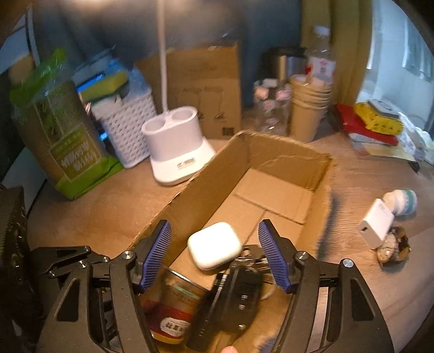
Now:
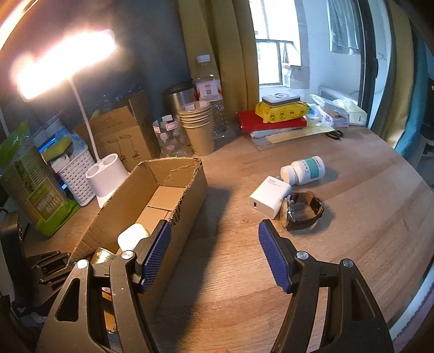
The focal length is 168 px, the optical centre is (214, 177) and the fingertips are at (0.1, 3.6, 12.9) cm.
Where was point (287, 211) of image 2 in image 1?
[393, 248]
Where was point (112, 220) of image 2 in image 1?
[186, 209]
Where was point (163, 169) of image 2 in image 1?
[268, 150]
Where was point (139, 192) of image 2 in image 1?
[227, 175]
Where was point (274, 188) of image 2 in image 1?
[383, 215]
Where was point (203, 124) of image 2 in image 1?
[319, 107]
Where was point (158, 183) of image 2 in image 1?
[249, 164]
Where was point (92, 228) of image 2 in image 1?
[160, 219]
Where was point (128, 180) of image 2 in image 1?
[220, 157]
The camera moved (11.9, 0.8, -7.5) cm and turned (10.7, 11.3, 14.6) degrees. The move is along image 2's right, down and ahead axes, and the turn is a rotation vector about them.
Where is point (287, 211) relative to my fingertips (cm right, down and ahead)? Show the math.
Same point in image 1: (393, 248)
Lens distortion: too large to triangulate
Depth by eye ≈ 20.1 cm
Right of the camera ≈ 9.5 cm
Down from the camera ≈ 4.4 cm
Offset = (right, down, depth) - fingertips = (9.5, 4.4, 20.1) - (0.1, 3.6, 12.9) = (9.4, 0.8, 7.2) cm
If I closed now, would that point be between the fingertips? no
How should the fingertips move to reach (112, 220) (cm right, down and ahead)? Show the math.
Same point in image 1: (186, 209)
Lens distortion: too large to triangulate
Depth by eye ≈ 22.8 cm
Right of the camera ≈ -16.6 cm
Down from the camera ≈ 6.8 cm
Offset = (right, down, depth) - fingertips = (-16.6, 6.8, 22.8) - (0.1, 3.6, 12.9) = (-16.7, 3.2, 9.9) cm
If I closed now, would that point be between the fingertips? no
